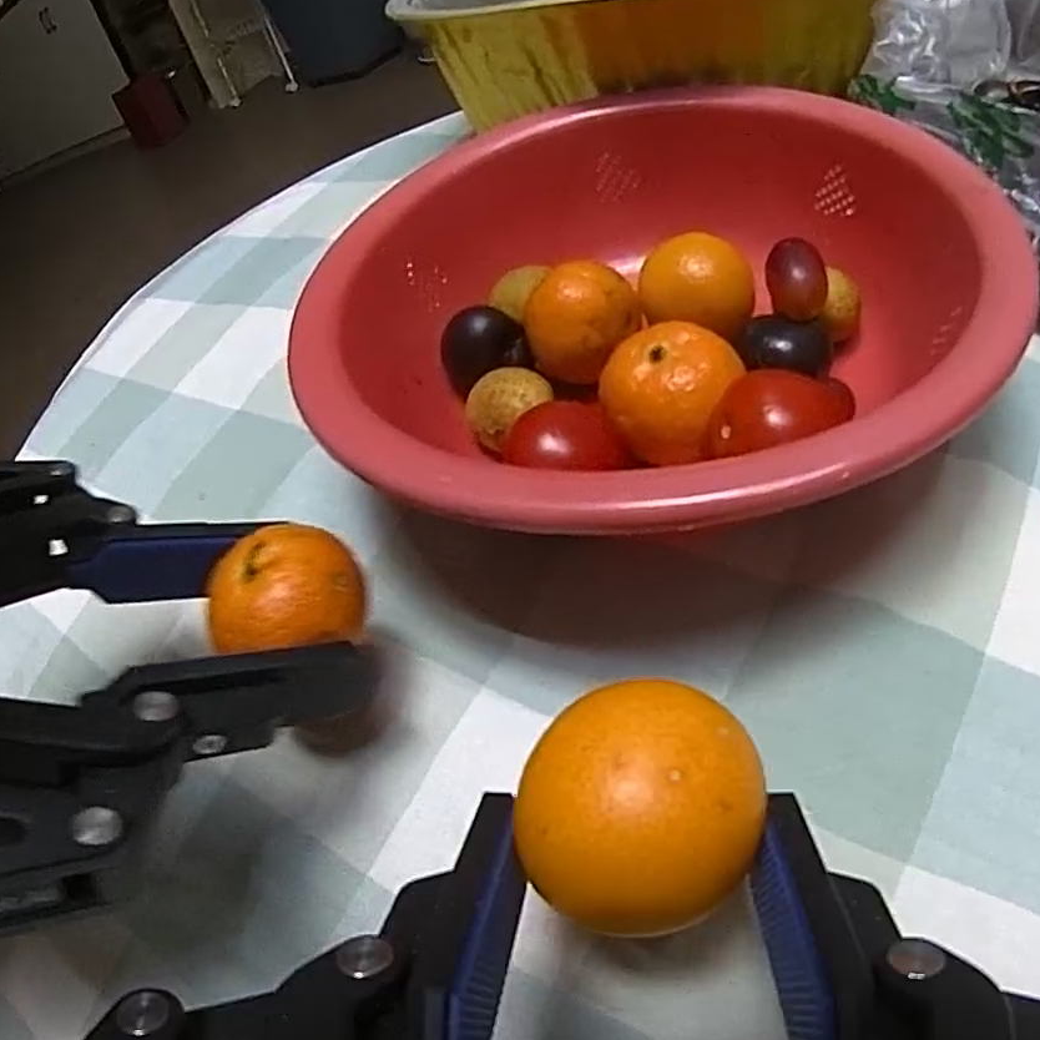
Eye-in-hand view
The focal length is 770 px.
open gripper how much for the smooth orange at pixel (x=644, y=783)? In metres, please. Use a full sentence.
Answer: The smooth orange at pixel (x=644, y=783) measures 0.035 metres across.
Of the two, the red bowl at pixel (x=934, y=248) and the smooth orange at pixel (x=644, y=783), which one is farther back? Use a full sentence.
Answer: Looking at the red bowl at pixel (x=934, y=248) and the smooth orange at pixel (x=644, y=783), the one further back is the red bowl.
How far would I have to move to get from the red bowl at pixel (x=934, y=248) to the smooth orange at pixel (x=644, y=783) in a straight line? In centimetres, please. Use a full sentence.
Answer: Measured in 3D, the distance from the red bowl at pixel (x=934, y=248) to the smooth orange at pixel (x=644, y=783) is 17.2 centimetres.
